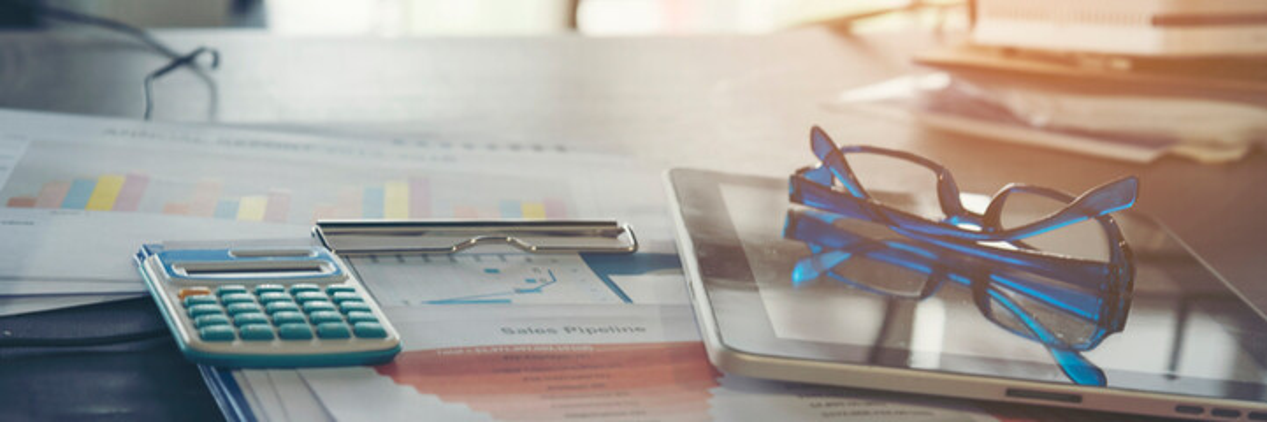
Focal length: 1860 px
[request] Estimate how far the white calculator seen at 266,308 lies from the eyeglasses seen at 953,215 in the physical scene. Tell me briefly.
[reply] Close to 10.6 in.
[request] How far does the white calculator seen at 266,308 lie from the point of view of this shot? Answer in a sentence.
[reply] Its depth is about 24.0 in.
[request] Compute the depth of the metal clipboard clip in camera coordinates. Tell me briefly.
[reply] About 27.8 in.
